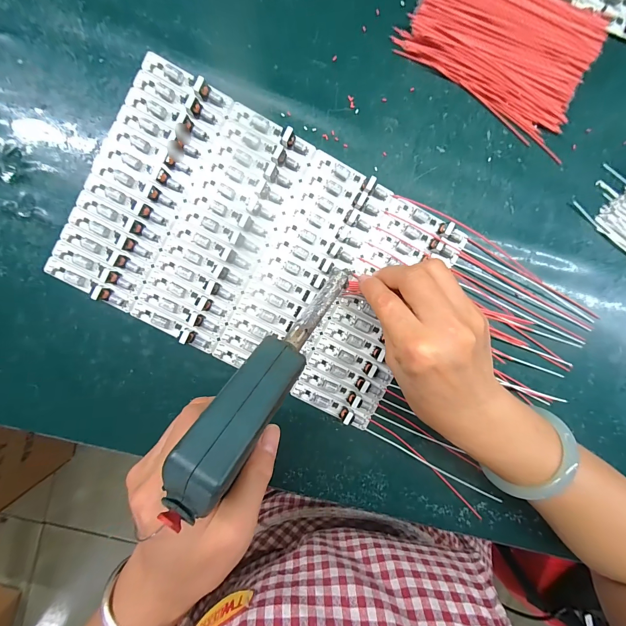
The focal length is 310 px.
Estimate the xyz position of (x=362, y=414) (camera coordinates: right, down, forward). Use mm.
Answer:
(44, 90, 276)

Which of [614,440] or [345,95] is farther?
[614,440]

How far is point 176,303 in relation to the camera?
25.9 cm

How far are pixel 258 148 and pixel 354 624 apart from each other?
1.071 ft

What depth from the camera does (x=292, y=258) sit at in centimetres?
26.2

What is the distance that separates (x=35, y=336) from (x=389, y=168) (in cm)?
32.8

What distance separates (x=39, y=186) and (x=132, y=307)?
0.385ft

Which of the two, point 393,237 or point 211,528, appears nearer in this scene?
point 211,528

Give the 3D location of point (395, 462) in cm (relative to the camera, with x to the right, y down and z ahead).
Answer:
(7.4, 13.6, 28.1)

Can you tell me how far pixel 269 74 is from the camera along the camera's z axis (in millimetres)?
248

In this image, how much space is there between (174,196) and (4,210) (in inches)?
5.28

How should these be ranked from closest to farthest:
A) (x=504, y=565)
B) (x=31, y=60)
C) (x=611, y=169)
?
1. (x=31, y=60)
2. (x=611, y=169)
3. (x=504, y=565)

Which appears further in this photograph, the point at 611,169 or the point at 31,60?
the point at 611,169

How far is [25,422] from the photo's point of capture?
26.1 cm

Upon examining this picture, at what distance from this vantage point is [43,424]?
261 millimetres

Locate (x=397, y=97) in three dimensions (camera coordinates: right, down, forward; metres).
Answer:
(0.070, -0.177, 0.255)

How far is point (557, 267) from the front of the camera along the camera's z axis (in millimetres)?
278

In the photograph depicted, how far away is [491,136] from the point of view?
26.4cm

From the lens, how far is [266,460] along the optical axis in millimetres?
195

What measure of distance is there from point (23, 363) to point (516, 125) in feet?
1.517

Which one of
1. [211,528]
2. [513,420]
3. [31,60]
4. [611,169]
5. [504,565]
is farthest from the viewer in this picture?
[504,565]

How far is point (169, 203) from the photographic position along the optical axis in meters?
0.250

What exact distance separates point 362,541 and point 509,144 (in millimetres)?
342
